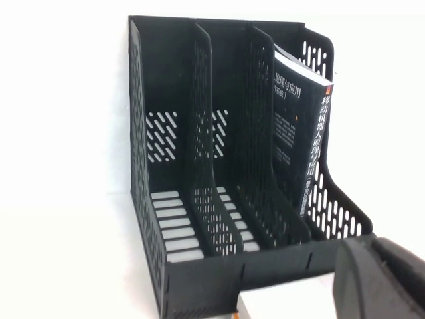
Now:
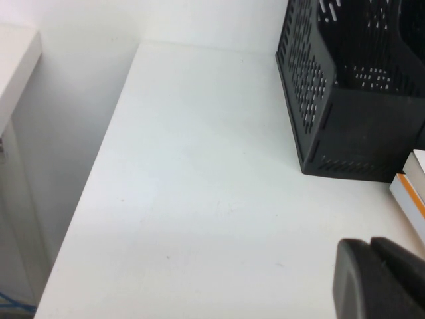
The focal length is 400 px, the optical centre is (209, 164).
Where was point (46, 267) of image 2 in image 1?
out of view
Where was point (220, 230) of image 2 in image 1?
out of view
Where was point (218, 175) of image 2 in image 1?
out of view
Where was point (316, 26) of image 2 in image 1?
[150, 197]
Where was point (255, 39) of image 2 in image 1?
[109, 183]
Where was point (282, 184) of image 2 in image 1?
out of view
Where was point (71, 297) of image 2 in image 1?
out of view
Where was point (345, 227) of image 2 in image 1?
out of view
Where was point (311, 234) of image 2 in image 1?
out of view
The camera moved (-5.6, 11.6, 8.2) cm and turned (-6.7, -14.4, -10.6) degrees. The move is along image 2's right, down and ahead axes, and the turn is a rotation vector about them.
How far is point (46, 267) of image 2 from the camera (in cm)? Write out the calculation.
Same point in image 1: out of view, so can't triangulate
Depth by eye ≈ 78.9 cm
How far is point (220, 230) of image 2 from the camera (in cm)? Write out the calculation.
Same point in image 1: out of view, so can't triangulate
Depth by eye ≈ 32.2 cm
